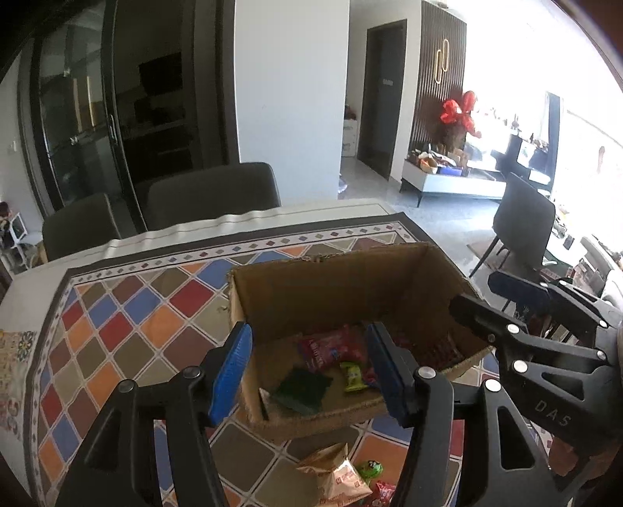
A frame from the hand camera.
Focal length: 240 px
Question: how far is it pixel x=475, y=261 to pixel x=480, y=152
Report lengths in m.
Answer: 1.77 m

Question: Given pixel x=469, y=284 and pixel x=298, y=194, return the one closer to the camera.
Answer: pixel x=469, y=284

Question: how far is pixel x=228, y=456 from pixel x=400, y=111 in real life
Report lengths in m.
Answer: 2.91 m

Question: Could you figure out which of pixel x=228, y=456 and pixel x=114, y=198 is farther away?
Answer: pixel x=114, y=198

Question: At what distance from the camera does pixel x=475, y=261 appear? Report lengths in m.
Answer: 1.64 m

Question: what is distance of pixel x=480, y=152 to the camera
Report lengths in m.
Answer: 2.26 m

